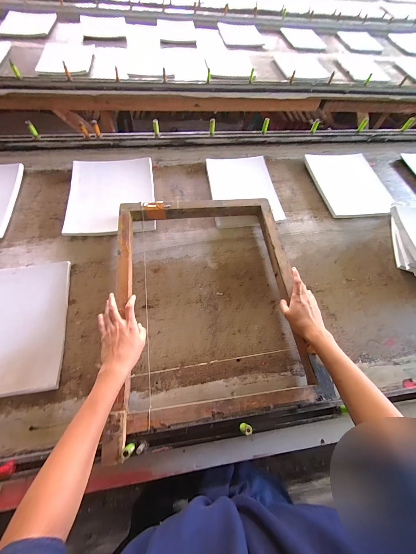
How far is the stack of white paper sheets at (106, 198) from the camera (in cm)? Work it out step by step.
Endpoints: (67, 199), (155, 199)
Real span ≈ 24.9 cm
Apparent span = 155 - 67 = 88 px
Focal length ≈ 230 px
Distance from the camera = focal length × real span / apparent span = 230 × 24.9 / 88 = 65.1 cm
